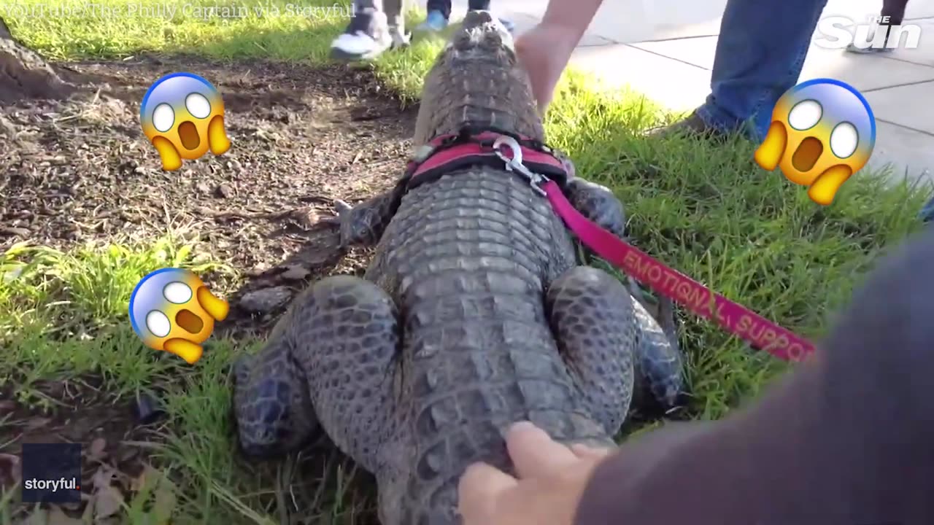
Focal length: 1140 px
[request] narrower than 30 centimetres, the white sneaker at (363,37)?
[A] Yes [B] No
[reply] A
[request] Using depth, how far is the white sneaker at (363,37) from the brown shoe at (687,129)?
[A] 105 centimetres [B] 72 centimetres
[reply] A
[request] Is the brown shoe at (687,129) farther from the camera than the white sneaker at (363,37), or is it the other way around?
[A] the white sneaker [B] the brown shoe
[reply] A
